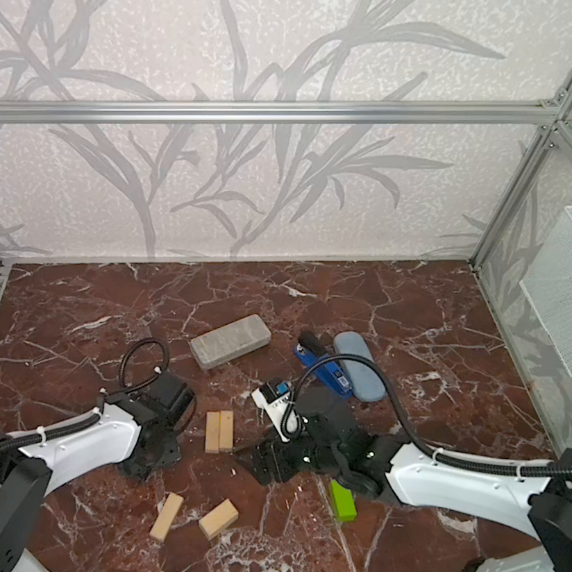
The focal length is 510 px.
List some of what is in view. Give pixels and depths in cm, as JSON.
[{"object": "wood block upright", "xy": [212, 425], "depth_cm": 95.3}, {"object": "wood block", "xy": [225, 425], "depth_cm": 95.6}, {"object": "wood block", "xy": [225, 513], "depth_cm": 83.8}, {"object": "blue stapler", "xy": [332, 373], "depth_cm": 99.3}, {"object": "grey stone brick", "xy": [212, 349], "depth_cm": 103.9}, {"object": "green block", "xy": [345, 509], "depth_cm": 83.7}]
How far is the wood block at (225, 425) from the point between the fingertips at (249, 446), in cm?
10.5
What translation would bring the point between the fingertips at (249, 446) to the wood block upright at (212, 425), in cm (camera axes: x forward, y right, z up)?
9.4, -6.4, 1.4
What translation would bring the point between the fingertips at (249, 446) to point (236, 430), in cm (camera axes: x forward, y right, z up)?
9.8, -1.8, 0.3
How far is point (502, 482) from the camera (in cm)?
50.5
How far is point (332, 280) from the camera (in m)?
1.210
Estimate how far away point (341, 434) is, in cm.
67.4
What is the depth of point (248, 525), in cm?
84.8
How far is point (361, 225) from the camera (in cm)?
122.0
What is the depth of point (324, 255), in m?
1.287
